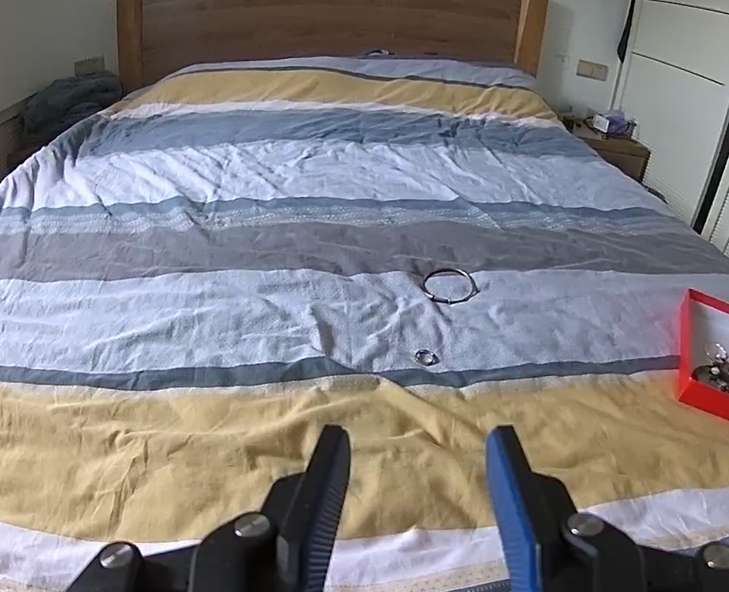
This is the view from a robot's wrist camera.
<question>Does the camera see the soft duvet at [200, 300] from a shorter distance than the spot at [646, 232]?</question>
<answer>yes</answer>
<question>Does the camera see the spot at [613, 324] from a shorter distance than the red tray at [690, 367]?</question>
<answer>no</answer>
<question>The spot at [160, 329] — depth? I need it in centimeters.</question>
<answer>The estimated depth of the spot at [160, 329] from the camera is 50.4 cm.</answer>
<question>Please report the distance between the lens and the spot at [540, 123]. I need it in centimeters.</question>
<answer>The camera is separated from the spot at [540, 123] by 141.2 cm.</answer>
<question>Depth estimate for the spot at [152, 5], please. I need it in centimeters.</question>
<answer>From the viewpoint of this photo, the spot at [152, 5] is 154.7 cm away.</answer>
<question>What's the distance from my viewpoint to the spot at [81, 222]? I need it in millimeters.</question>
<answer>The range from the camera to the spot at [81, 222] is 731 mm.</answer>
